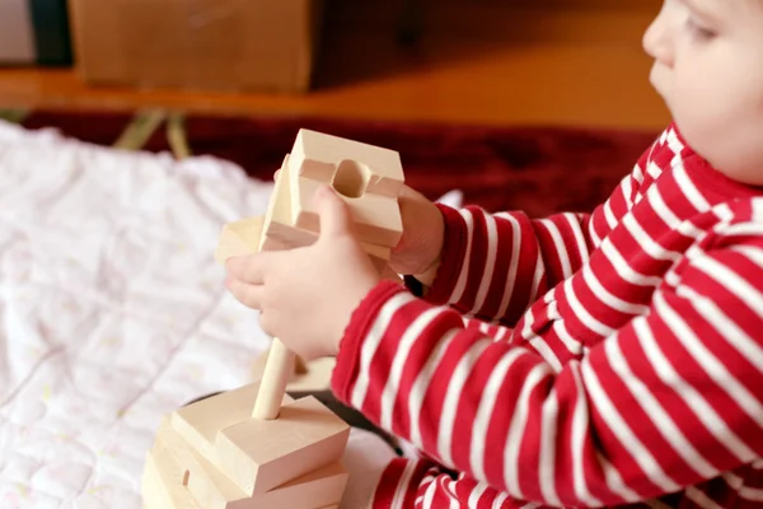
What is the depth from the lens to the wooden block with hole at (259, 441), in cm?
56.5
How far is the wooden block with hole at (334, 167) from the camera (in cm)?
50.2
